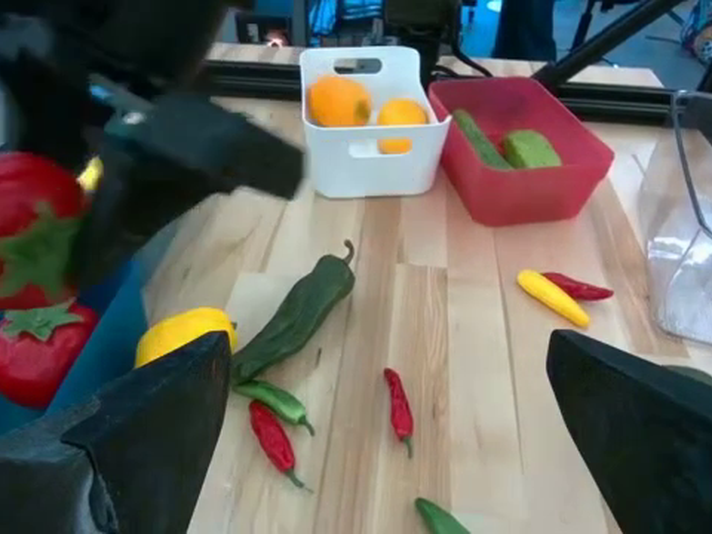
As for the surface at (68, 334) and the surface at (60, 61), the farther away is the surface at (68, 334).
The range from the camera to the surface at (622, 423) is 8.2 cm.
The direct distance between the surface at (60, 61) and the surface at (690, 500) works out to 24.0 cm.
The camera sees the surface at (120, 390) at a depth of 7.5 cm.
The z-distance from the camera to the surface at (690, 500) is 6.9 cm.
